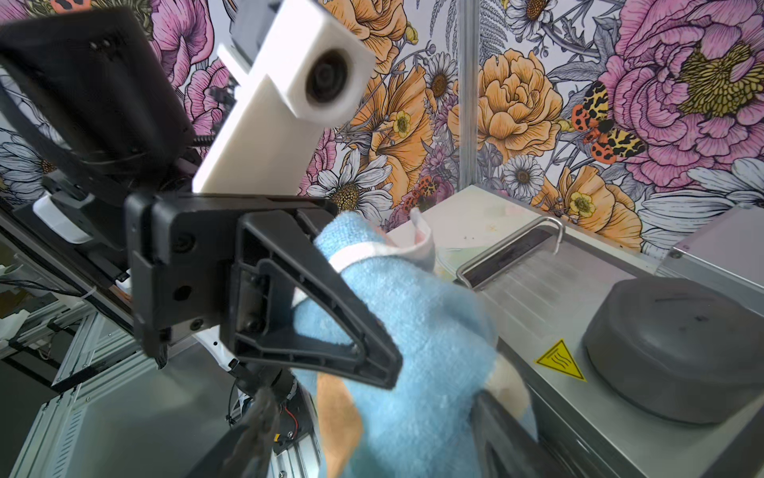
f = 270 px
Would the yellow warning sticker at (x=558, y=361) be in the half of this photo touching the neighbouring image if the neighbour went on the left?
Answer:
No.
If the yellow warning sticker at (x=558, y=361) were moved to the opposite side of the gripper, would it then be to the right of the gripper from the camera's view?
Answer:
No.
